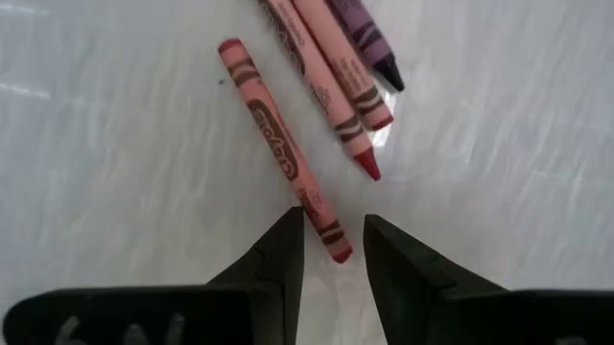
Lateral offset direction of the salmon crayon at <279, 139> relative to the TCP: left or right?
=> left
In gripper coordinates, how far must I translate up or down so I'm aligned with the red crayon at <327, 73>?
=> up by 5 cm
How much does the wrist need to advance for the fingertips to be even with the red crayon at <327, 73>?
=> 1 cm
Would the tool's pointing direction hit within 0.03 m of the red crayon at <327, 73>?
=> no
